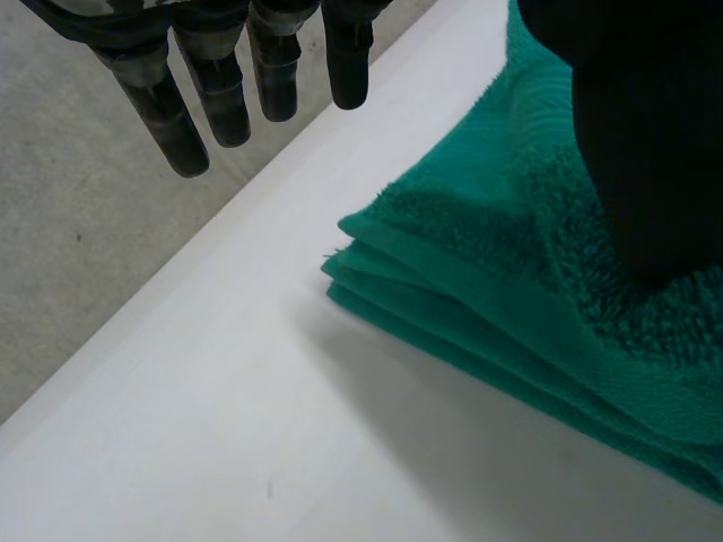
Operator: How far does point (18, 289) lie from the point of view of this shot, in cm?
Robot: Looks like 55.2 cm.
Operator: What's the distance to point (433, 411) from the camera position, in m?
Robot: Close to 0.149 m.
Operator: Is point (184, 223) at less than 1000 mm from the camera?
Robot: yes
